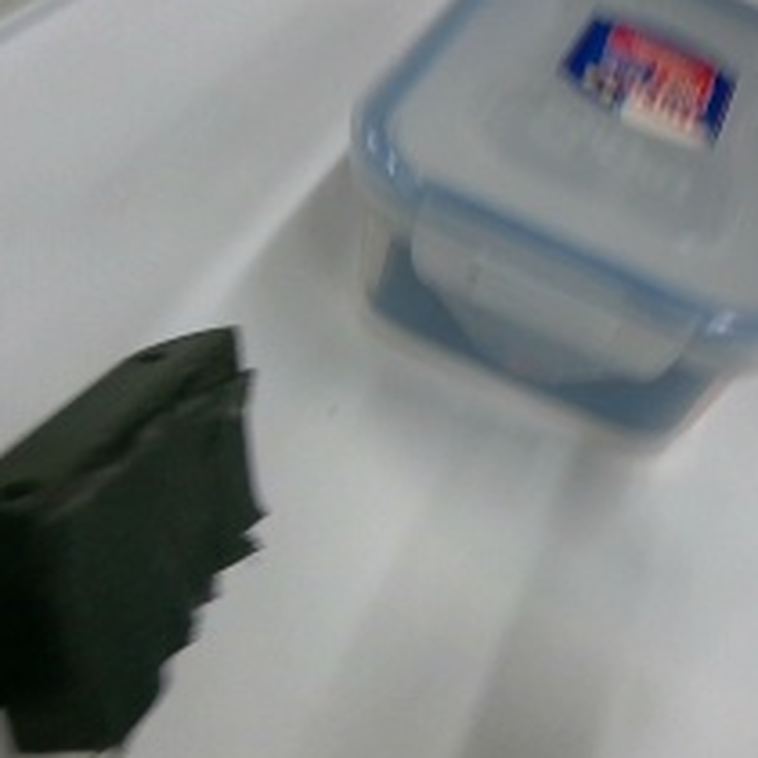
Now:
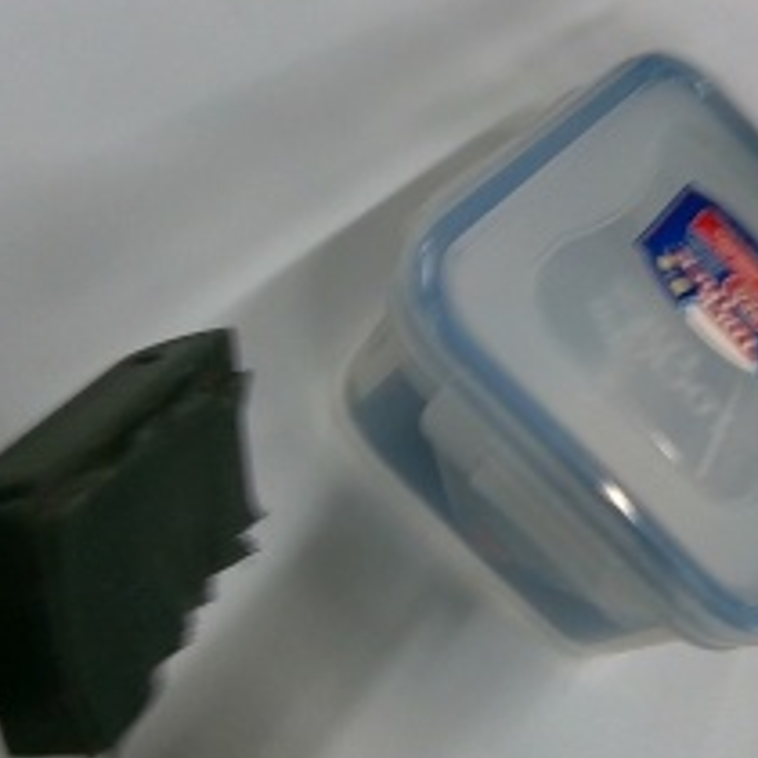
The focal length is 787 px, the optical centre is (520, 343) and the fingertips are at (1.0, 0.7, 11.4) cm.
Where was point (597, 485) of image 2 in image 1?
[573, 260]
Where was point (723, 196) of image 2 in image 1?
[630, 17]
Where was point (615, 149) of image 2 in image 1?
[516, 9]
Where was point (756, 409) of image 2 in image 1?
[713, 169]
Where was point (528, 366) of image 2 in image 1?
[486, 186]
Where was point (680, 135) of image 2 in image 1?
out of view
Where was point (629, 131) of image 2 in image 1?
out of view
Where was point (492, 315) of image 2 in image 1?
[442, 157]
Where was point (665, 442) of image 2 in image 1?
[634, 212]
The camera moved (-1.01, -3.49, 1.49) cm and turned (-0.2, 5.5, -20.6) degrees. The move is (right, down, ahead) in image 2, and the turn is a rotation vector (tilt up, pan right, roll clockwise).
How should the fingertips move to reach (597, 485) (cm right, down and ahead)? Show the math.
Same point in image 1: (573, 260)
Lens distortion: small
Without the rotation = (573, 260) rotated by (0.2, -5.5, 20.6) degrees = (525, 268)
Disparity in y = 268 - 485 = -217 px
Pixels from centre = 268 - 343 = -75 px
Depth = (focal length × move down - pixels from centre × move ahead) / disparity = (787 × (-3.49) - (-75) × 1.49) / (-217) = (-2746.63 - (-111.75)) / (-217) = -2634.88 / (-217) = 12.1 cm
Right of the camera = (x - centre x) × depth / focal length = (597 - 520) × 12.1 / 787 = 1.2 cm
Down from the camera = (y - centre y) × depth / focal length = (485 - 343) × 12.1 / 787 = 2.2 cm
From the fingertips = (right, down, depth) - fingertips = (1.2, 2.2, 12.1) - (1.0, 0.7, 11.4) = (0.2, 1.5, 0.7) cm
Between the fingers? maybe
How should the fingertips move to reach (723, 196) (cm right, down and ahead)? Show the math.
Same point in image 1: (630, 17)
Lens distortion: small
Without the rotation = (630, 17) rotated by (0.2, -5.5, 20.6) degrees = (662, 64)
Disparity in y = 64 - 196 = -132 px
Pixels from centre = 64 - 343 = -279 px
Depth = (focal length × move down - pixels from centre × move ahead) / disparity = (787 × (-3.49) - (-279) × 1.49) / (-132) = (-2746.63 - (-415.71)) / (-132) = -2330.92 / (-132) = 17.7 cm
Right of the camera = (x - centre x) × depth / focal length = (723 - 520) × 17.7 / 787 = 4.6 cm
Down from the camera = (y - centre y) × depth / focal length = (196 - 343) × 17.7 / 787 = -3.3 cm
From the fingertips = (right, down, depth) - fingertips = (4.6, -3.3, 17.7) - (1.0, 0.7, 11.4) = (3.6, -4.0, 6.3) cm
Between the fingers? no
